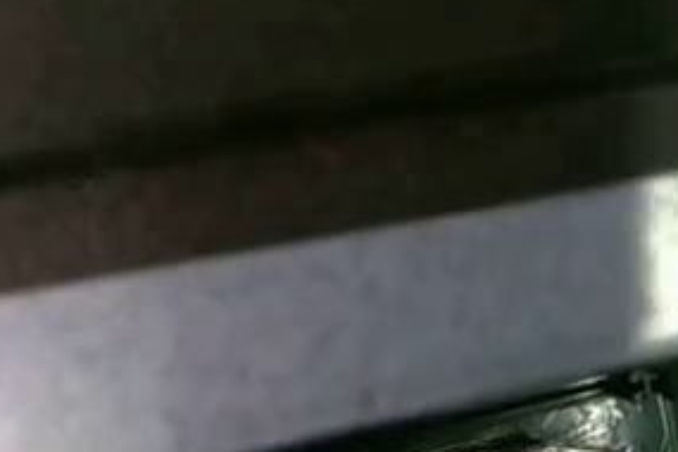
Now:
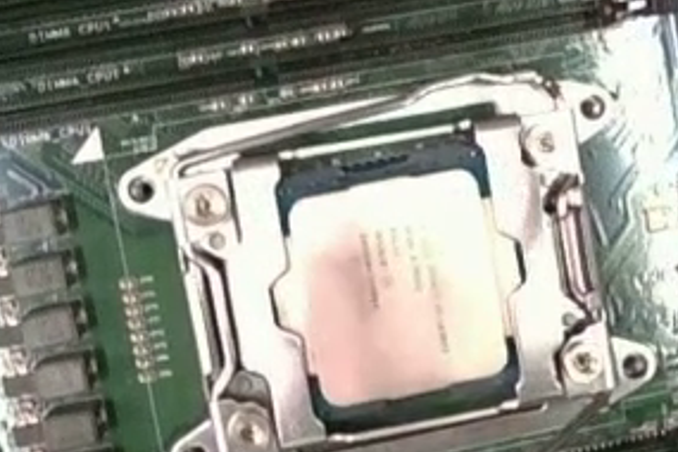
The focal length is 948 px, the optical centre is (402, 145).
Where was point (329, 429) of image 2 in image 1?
out of view
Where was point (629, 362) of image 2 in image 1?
out of view
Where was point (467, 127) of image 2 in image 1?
out of view
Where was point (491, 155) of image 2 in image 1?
out of view
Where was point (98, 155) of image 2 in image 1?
out of view
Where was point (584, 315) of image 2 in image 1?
out of view
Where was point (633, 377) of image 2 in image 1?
out of view
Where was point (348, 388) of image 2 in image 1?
out of view
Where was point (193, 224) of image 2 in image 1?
out of view
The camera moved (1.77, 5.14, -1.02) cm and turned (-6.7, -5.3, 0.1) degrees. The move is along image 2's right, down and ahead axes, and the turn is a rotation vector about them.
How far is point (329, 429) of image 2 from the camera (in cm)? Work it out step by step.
Same point in image 1: out of view, so can't triangulate
Depth by eye ≈ 19.2 cm
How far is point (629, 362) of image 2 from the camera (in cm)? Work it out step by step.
Same point in image 1: out of view, so can't triangulate
Depth by eye ≈ 20.3 cm
